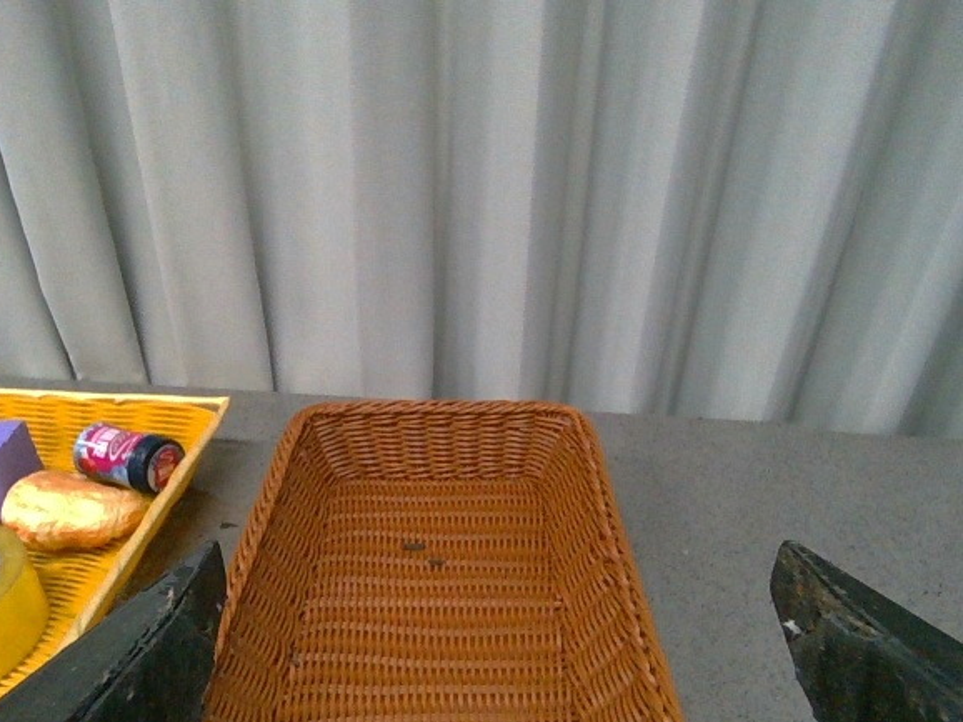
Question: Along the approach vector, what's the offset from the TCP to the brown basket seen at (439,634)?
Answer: Approx. 220 millimeters

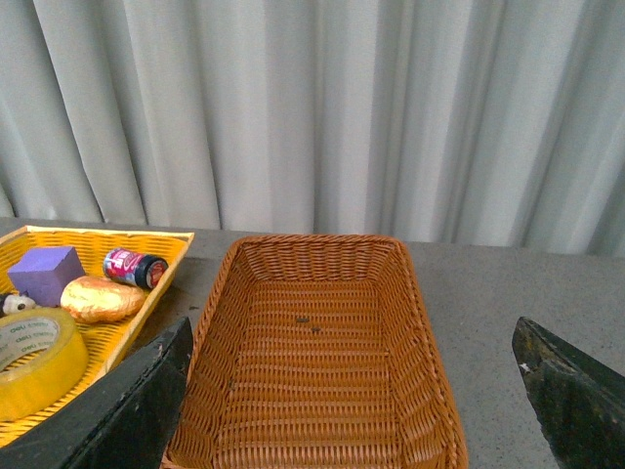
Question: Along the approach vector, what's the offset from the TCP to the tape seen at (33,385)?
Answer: Approx. 177 millimeters

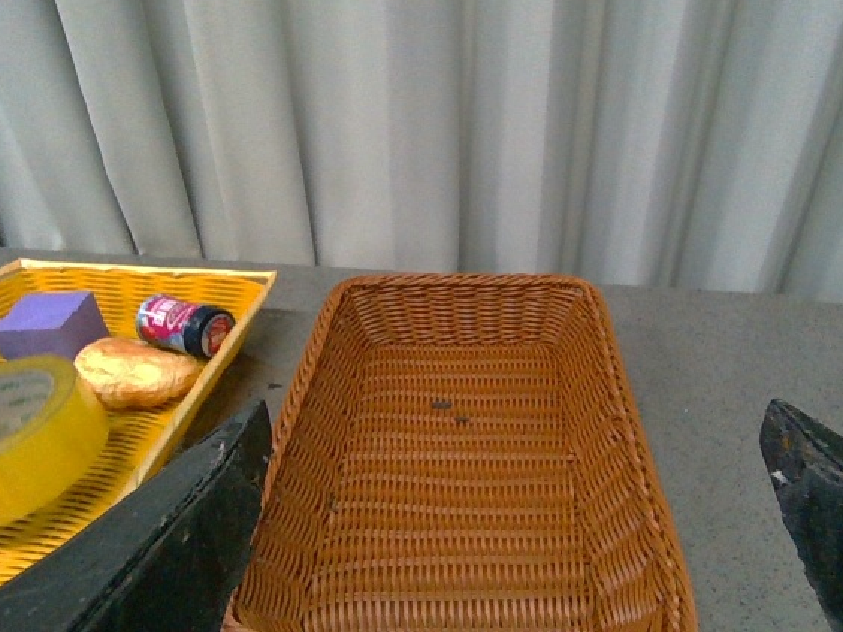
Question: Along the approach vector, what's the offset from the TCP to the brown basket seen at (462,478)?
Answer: Approx. 222 millimeters

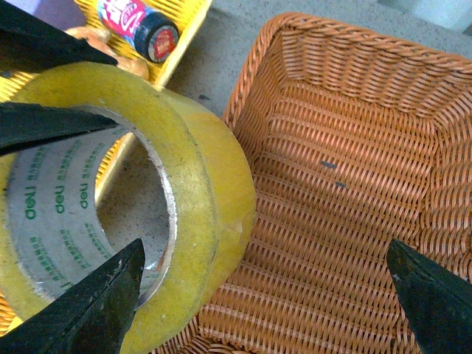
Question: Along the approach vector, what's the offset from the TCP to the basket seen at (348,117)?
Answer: Approx. 227 millimeters

